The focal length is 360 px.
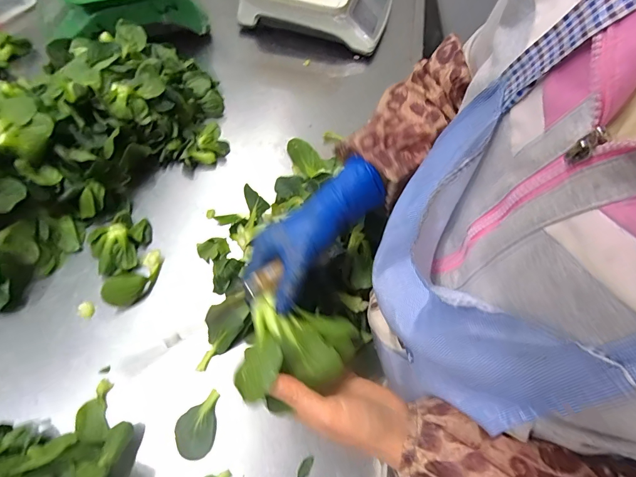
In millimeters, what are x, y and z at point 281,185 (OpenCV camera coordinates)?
(-50, -72, 496)

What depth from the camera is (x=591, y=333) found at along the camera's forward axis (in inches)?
6.73

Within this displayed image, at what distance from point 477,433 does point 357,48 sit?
68.4 cm

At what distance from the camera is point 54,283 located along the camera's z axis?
45.7 cm

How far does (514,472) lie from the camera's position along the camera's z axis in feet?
0.803

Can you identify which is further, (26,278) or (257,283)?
(26,278)

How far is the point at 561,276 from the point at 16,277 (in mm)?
559

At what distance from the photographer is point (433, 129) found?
0.354 m

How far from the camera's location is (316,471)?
1.215 feet

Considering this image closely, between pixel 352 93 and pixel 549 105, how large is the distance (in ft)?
2.683

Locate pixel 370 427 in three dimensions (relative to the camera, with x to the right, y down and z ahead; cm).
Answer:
(3.8, 13.7, 26.1)

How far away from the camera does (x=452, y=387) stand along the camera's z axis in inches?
10.86

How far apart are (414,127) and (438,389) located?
0.239m

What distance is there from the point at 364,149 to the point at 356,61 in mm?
456

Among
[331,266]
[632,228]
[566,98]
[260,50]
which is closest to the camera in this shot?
[632,228]

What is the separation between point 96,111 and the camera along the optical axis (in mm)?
492

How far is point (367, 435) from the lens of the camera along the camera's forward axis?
259mm

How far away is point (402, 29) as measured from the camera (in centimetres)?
93.4

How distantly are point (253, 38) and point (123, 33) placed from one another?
24.8cm

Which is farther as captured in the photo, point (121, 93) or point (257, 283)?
point (121, 93)

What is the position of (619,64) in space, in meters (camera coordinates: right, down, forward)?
(0.130, -0.075, 0.157)

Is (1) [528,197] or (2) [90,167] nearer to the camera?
(1) [528,197]

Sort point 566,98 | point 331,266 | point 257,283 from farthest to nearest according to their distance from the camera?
point 331,266, point 257,283, point 566,98
